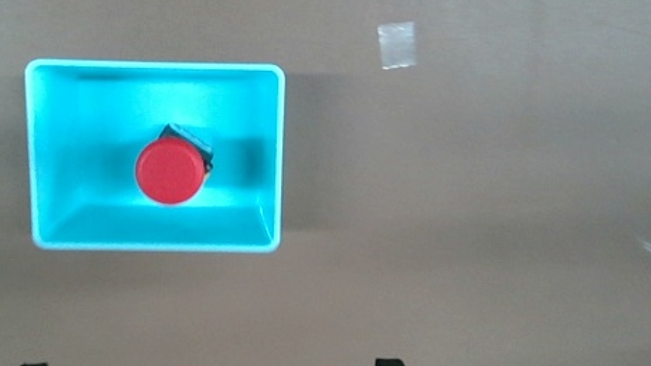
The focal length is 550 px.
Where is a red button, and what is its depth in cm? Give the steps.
Pixel: (168, 164)
Edge pixels: (146, 146), (194, 194)
Size in pixels = √((194 − 146)² + (194 − 146)²) = 68 px
True size ≈ 3.7 cm
Depth = focal length × true size / size in pixels = 550 × 3.7 / 68 = 29.9 cm
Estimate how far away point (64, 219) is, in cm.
34.6
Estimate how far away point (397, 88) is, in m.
0.378
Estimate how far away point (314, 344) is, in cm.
40.8
